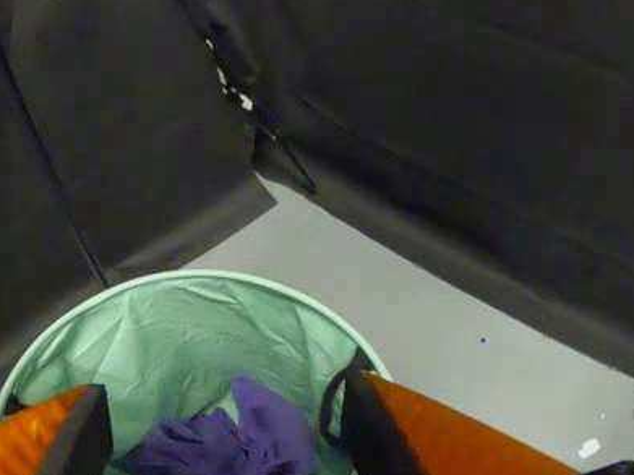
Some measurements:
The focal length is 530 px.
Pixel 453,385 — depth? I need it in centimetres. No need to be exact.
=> 90 cm
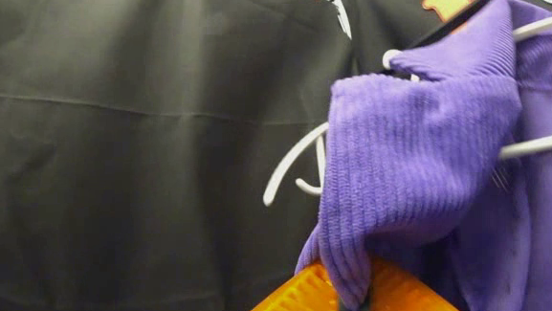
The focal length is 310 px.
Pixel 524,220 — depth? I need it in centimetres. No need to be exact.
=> 13 cm
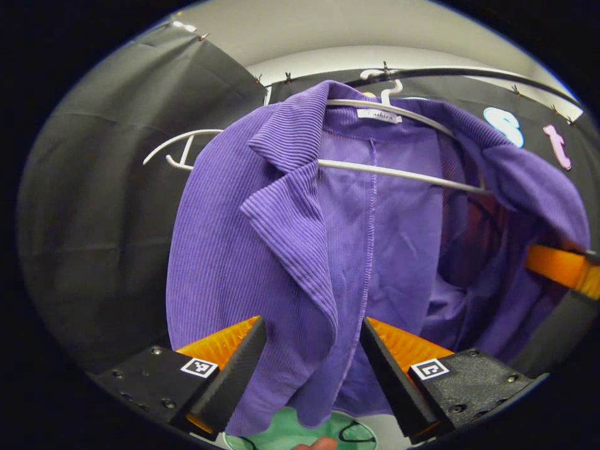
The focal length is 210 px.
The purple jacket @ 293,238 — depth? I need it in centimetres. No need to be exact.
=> 14 cm
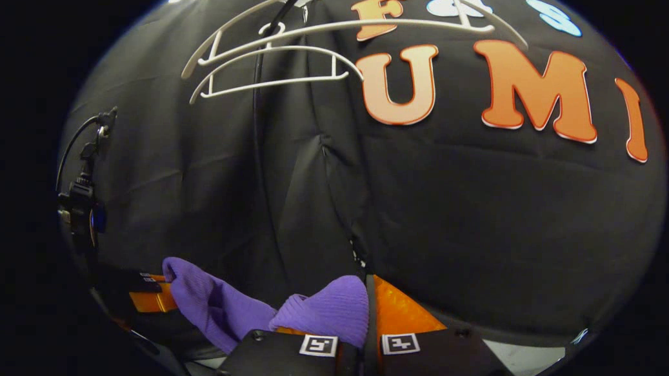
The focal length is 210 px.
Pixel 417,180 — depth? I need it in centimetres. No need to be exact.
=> 68 cm
